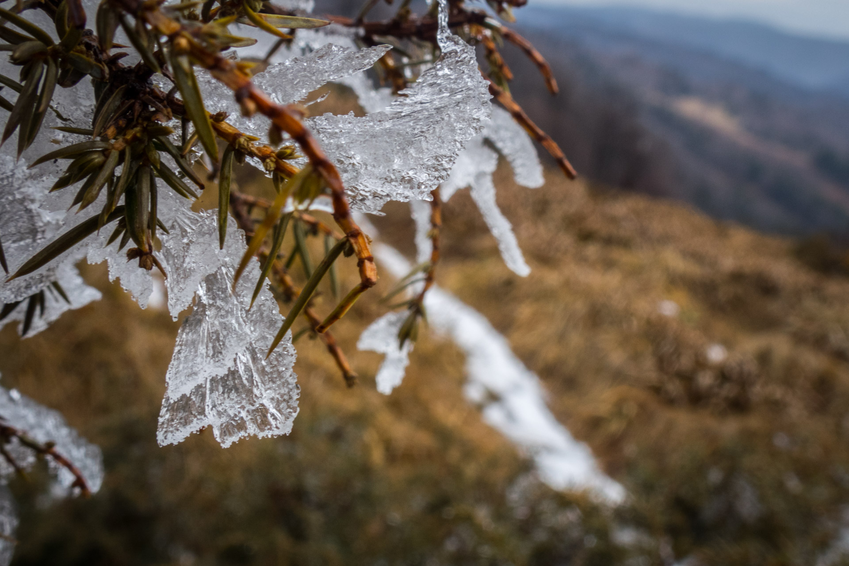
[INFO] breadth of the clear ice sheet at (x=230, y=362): 2.0 centimeters
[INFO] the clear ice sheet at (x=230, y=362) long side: 3.5 centimeters
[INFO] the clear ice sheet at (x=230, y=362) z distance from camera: 9.2 centimeters
